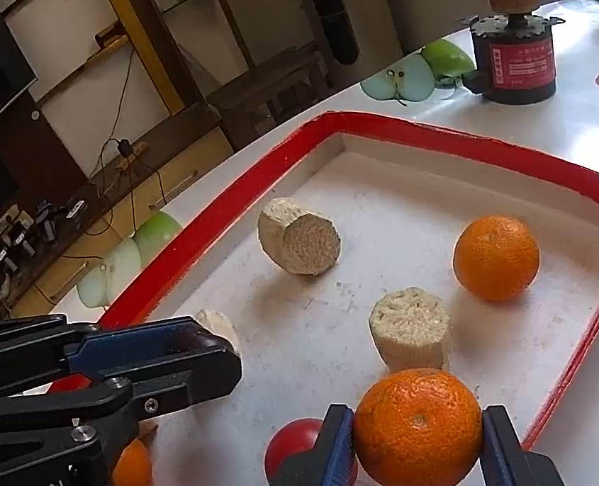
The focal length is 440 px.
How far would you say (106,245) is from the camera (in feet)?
5.410

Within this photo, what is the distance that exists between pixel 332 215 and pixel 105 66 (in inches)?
75.90

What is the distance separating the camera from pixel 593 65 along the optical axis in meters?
0.277

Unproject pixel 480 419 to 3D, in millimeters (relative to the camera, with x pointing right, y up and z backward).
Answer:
(47, -47, -101)

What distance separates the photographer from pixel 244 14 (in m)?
1.790

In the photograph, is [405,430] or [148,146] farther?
[148,146]

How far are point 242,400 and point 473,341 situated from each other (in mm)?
104

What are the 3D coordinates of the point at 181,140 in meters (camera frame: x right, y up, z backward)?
(-0.496, 0.419, -1.712)

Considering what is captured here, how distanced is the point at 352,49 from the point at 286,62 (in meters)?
0.444

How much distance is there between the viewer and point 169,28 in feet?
5.649

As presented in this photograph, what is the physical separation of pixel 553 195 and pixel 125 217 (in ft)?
5.514

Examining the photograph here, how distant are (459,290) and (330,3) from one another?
1802 mm

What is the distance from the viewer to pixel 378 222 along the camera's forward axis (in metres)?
0.228

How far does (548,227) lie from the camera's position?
0.180m

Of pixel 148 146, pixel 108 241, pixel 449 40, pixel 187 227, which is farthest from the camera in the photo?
pixel 148 146

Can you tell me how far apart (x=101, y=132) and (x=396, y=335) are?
2.075 m

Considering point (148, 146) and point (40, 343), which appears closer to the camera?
point (40, 343)

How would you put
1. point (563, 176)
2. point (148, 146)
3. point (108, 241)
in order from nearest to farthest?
point (563, 176), point (108, 241), point (148, 146)

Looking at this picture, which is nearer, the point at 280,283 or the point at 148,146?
the point at 280,283

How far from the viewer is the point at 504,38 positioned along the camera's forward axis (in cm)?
24.2

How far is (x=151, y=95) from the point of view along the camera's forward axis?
190.5 cm

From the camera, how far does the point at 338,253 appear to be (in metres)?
0.217

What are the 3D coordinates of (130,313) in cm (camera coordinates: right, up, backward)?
(-9.8, -3.6, -23.6)
